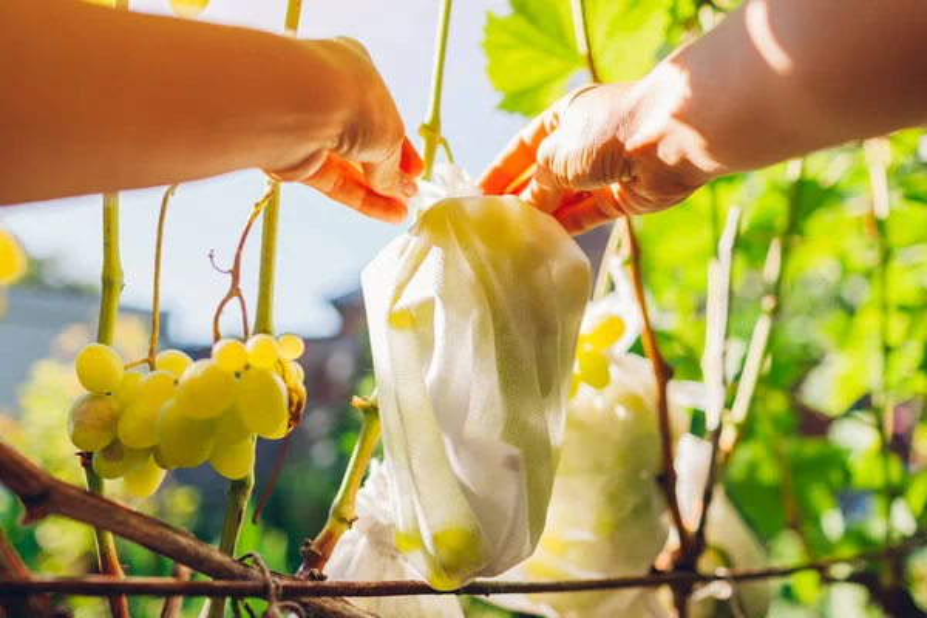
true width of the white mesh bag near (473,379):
127 mm
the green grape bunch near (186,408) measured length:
148 mm
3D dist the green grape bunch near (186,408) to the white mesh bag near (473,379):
178 mm
